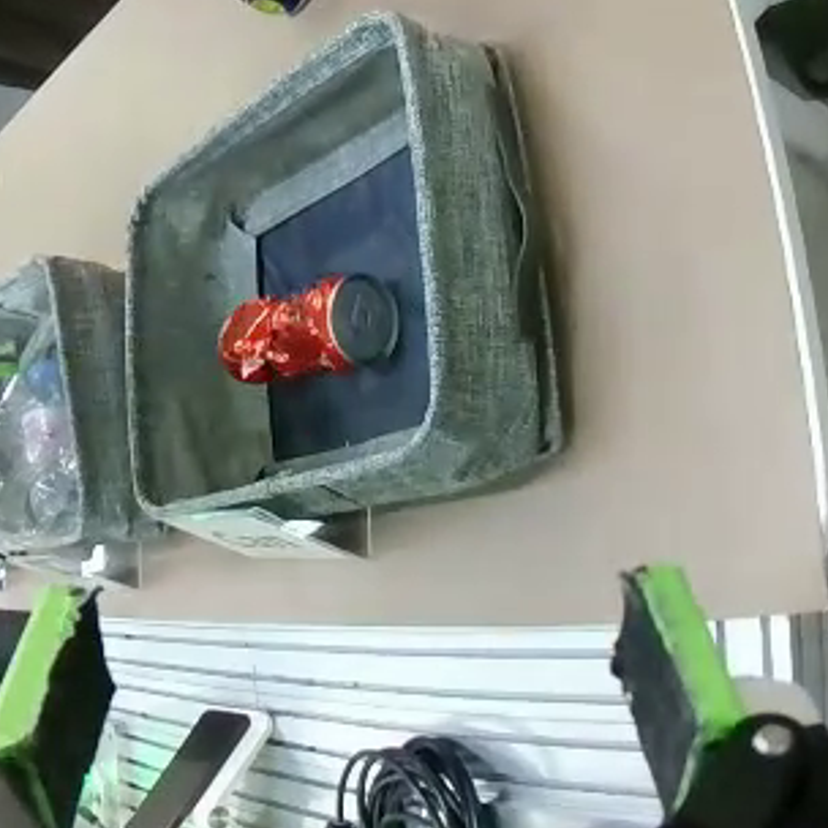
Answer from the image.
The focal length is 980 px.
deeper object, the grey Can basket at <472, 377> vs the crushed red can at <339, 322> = crushed red can
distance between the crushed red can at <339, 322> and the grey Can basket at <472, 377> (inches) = 4.9
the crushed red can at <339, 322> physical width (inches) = 1.9
